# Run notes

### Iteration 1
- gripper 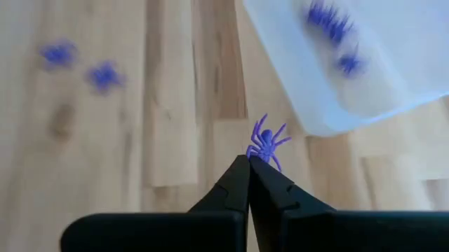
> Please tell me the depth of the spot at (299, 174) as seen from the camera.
0.178 m, roughly.

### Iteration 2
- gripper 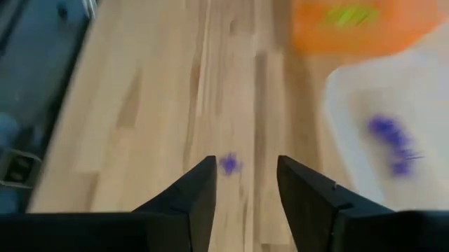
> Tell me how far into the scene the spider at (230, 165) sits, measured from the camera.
0.308 m.

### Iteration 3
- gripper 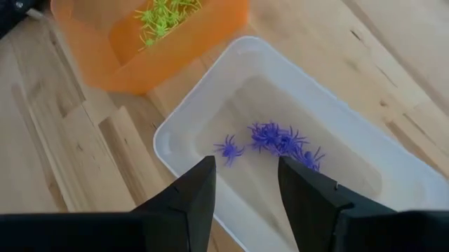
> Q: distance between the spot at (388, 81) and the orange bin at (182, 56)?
It's about 0.204 m.
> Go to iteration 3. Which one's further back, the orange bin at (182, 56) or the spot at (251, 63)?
The more distant is the orange bin at (182, 56).

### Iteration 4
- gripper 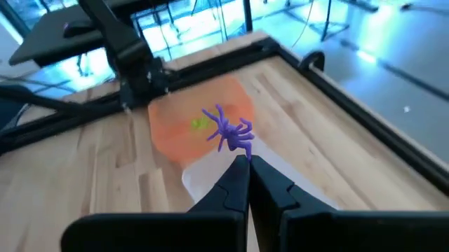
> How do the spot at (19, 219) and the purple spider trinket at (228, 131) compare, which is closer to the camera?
The purple spider trinket at (228, 131) is closer to the camera.
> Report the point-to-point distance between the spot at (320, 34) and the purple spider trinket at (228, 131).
Straight line: 2.621 m.
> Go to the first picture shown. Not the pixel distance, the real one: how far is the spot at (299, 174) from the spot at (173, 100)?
I get 0.119 m.
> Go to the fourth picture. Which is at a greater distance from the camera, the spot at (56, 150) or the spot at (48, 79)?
The spot at (48, 79), it's more distant.

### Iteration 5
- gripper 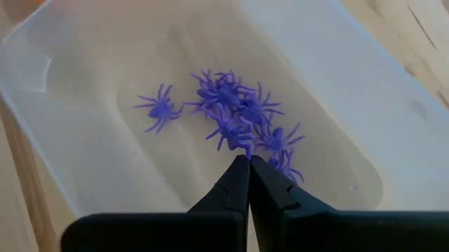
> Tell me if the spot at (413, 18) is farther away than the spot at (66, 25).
no
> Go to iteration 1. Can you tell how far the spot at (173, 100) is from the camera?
0.192 m.
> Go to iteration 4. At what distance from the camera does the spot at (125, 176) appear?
About 0.420 m.

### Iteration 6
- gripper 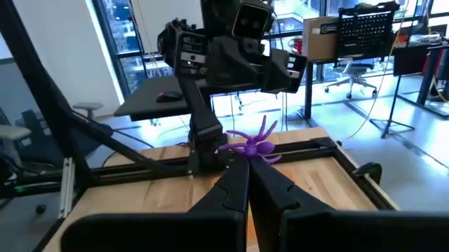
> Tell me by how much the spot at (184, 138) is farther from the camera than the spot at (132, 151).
Around 1.894 m, I think.
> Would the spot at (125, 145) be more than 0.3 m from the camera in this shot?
yes
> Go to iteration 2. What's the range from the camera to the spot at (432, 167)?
It's roughly 0.277 m from the lens.
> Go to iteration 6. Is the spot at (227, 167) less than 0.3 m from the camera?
no
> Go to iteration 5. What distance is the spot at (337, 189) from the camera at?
0.133 m.
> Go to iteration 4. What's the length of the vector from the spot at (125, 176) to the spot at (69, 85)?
About 2.572 m apart.
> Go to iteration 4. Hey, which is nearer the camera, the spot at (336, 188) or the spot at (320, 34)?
I'd say the spot at (336, 188).
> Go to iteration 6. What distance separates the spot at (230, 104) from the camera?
Looks like 3.370 m.
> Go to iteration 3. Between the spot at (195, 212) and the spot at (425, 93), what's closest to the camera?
That's the spot at (195, 212).
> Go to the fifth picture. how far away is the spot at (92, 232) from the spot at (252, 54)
Approximately 0.133 m.
